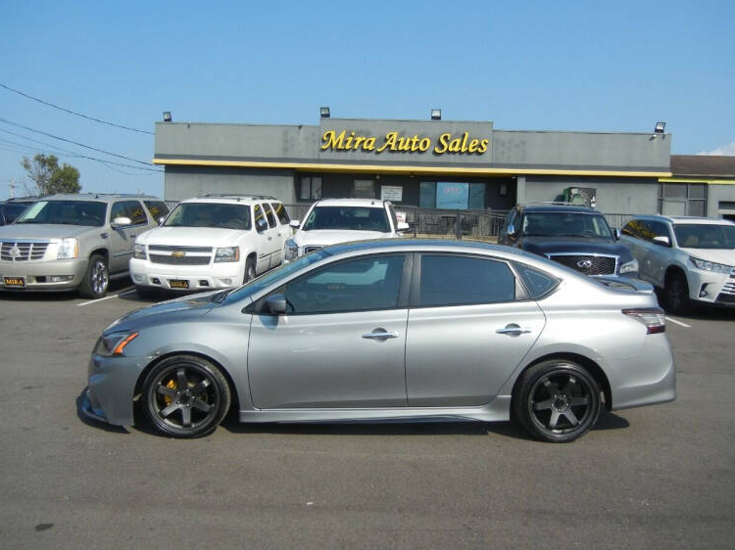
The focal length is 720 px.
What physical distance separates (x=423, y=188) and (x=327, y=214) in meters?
19.8

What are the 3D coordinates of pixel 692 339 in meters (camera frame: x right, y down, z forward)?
(4.80, 0.95, 10.58)

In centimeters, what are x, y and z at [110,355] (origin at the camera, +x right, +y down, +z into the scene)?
(-201, 63, 561)

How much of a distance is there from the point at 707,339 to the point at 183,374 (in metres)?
8.19

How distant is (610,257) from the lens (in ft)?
38.9

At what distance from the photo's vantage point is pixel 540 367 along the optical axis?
5.60 meters

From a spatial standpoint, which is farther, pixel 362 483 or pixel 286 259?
pixel 286 259

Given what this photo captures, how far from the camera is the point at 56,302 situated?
41.7 feet

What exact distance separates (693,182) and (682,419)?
98.7ft

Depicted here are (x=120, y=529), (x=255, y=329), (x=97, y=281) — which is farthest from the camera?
(x=97, y=281)

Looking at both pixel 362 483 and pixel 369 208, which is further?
pixel 369 208

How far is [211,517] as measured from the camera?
4.36m

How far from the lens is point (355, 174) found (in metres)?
33.6

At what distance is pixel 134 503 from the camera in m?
4.53

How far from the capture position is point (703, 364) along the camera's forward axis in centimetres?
883

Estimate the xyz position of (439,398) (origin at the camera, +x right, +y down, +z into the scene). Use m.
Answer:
(0.56, 0.96, 5.58)

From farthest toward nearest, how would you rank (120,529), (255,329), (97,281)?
(97,281)
(255,329)
(120,529)

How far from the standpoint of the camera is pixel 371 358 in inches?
216

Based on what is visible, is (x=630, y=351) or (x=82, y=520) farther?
(x=630, y=351)

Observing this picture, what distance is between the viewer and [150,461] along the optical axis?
5.22m

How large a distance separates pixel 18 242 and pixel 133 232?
2.63 meters

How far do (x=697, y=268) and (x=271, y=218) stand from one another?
8.33 m

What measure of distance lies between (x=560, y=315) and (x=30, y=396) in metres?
4.89
